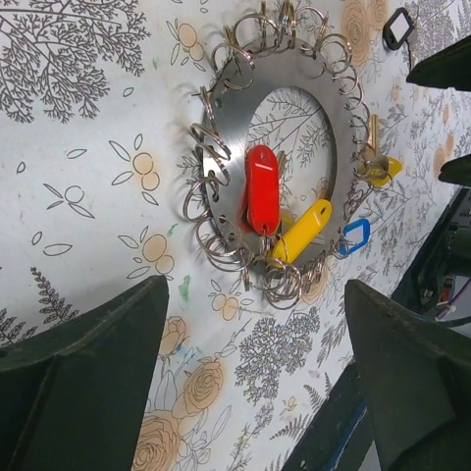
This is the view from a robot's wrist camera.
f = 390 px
Query: From the camera's viewpoint, would 'go left of the black-framed tag at (398, 26)' be a good hint for finding the red-tagged key at (262, 186)? Format: JSON
Result: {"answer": "yes"}
Query: If the black-framed tag at (398, 26) is handed over to where the yellow-tagged key at (302, 231) sits, which way does it travel in the image, left or right? Format: JSON
Result: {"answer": "left"}
Query: Which of the red-tagged key at (262, 186) or the black-framed tag at (398, 26) could a straight wire from the camera reach using the shorter length? Format: JSON
Result: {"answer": "the red-tagged key"}
Query: Does the black-framed tag at (398, 26) fail to be farther from the lens than the red-tagged key at (262, 186)? Format: JSON
Result: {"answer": "no"}
Query: Which has less clearance from the photo's bottom edge, the yellow-tagged key at (302, 231) or the black-framed tag at (398, 26)? Format: JSON
Result: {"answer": "the yellow-tagged key"}
